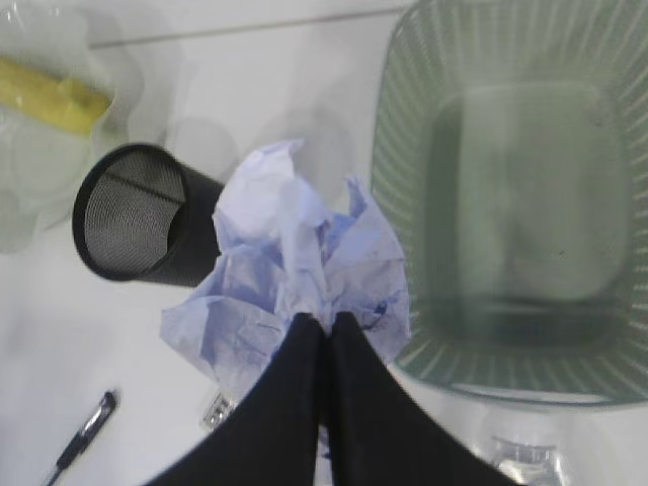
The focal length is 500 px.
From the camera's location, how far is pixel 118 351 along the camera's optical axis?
0.404 m

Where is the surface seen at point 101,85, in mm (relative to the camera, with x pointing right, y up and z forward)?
(-182, 112, 406)

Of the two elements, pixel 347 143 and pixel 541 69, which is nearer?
pixel 541 69

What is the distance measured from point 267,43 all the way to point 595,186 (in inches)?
10.54

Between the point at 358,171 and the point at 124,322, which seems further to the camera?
the point at 124,322

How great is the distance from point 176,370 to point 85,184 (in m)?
0.159

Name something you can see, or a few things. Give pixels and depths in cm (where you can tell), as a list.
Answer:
- waste paper (295,263)
- sage-green basket (405,133): 32.6 cm
- black mesh pen holder (143,228)

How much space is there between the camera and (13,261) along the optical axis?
0.457 meters

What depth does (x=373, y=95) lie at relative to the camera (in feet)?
1.219

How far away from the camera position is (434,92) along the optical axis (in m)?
0.343

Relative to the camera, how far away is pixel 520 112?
0.334m

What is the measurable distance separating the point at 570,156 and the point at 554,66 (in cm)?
5.9

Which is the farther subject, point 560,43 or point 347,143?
point 347,143

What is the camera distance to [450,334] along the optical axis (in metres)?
0.322

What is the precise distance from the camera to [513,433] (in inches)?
11.99

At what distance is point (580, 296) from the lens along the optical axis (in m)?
0.304

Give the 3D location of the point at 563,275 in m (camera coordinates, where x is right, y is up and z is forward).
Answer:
(0.147, -0.032, 0.309)

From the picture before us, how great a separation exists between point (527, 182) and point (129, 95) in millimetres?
342
